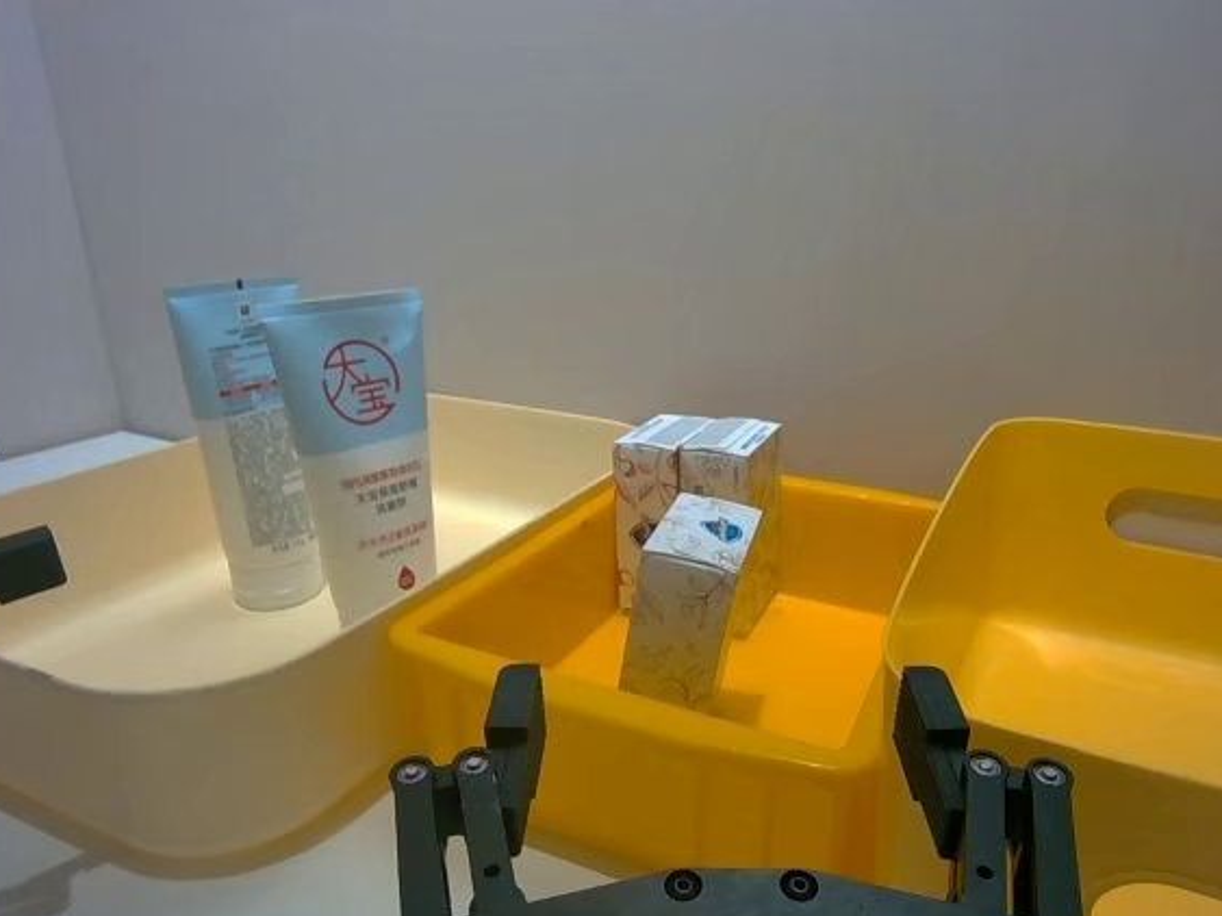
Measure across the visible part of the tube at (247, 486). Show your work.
Actual size ≈ 17.3 cm
Edges: (231, 283), (258, 608)
Size in pixels = √((258 − 231)² + (608 − 283)²) = 326 px
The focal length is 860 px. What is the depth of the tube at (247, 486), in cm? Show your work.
Distance from the camera = focal length × actual size ÷ size in pixels = 860 × 17.3 ÷ 326 = 45.6 cm
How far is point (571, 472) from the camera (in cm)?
56.9
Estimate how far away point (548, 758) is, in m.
0.295
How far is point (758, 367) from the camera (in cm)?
49.5
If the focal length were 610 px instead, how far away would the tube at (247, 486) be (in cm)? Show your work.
Distance from the camera = focal length × actual size ÷ size in pixels = 610 × 17.3 ÷ 326 = 32.4 cm
